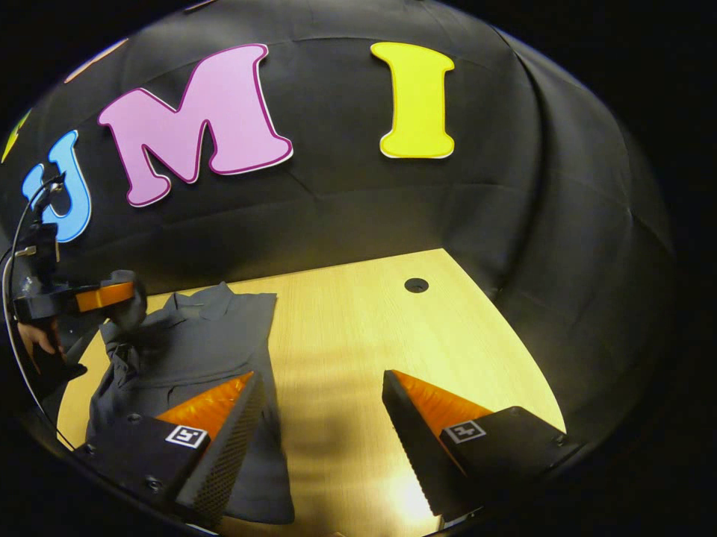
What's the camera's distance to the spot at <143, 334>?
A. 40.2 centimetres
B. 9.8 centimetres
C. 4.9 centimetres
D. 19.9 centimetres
A.

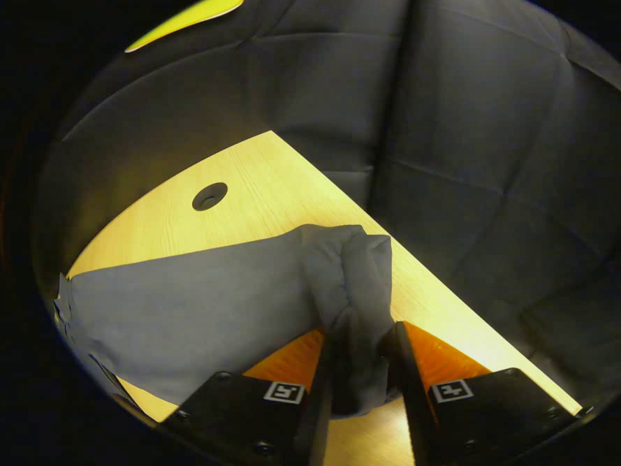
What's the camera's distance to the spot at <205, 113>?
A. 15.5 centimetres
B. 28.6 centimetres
B.

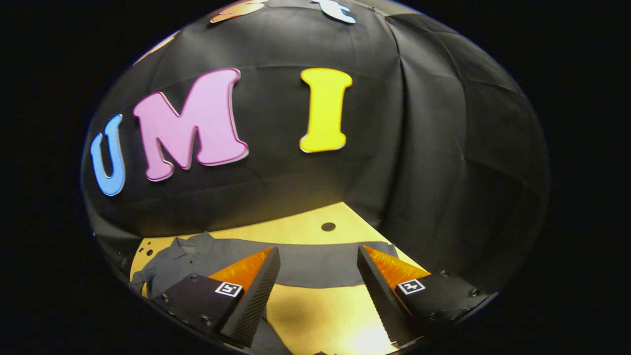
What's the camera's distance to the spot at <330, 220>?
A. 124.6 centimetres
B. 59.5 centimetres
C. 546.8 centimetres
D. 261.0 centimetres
B.

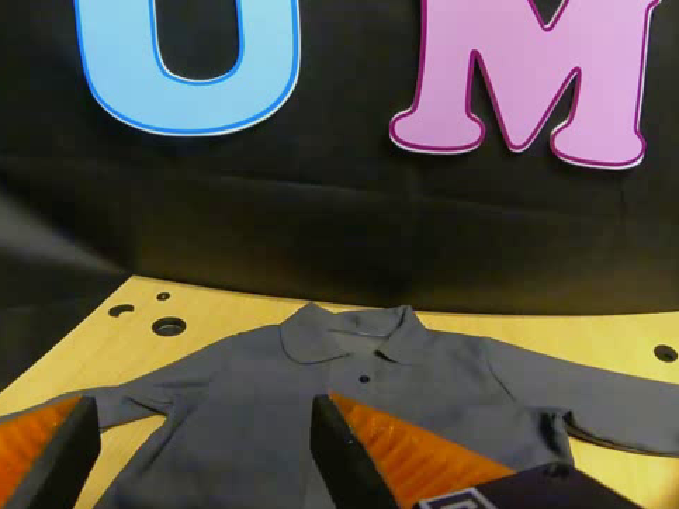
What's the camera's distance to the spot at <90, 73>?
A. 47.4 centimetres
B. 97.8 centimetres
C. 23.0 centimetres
A.

